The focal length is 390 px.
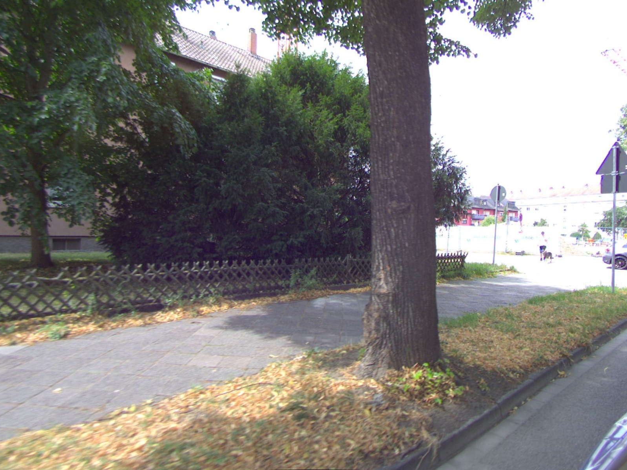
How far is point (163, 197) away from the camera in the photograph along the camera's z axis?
9.40m

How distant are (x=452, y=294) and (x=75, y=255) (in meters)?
12.1

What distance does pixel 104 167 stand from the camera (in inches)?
379

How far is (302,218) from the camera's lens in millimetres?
9593

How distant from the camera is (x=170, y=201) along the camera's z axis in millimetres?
9621

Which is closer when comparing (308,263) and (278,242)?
(308,263)

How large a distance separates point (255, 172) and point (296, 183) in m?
1.32

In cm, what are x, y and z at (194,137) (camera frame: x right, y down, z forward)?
(-253, -201, 830)

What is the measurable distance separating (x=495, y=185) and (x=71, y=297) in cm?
1358

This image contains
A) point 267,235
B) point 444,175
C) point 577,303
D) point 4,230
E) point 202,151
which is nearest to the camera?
point 577,303

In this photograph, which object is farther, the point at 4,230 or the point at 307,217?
the point at 4,230

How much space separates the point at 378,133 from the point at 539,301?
5.91 m

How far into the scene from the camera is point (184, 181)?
29.8ft

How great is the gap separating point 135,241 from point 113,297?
297 cm

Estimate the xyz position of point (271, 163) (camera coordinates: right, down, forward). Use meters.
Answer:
(-1.01, -1.67, 9.40)

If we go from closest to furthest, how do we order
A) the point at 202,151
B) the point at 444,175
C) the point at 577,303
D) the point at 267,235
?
the point at 577,303
the point at 202,151
the point at 267,235
the point at 444,175

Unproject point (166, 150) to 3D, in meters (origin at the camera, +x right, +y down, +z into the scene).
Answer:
(-3.34, -1.84, 8.85)

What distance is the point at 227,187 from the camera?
797 cm

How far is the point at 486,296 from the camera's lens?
8221 millimetres

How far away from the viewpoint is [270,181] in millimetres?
9128

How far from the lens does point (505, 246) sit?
28.9 meters

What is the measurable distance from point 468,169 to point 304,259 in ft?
18.8

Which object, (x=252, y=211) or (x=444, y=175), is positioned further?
(x=444, y=175)
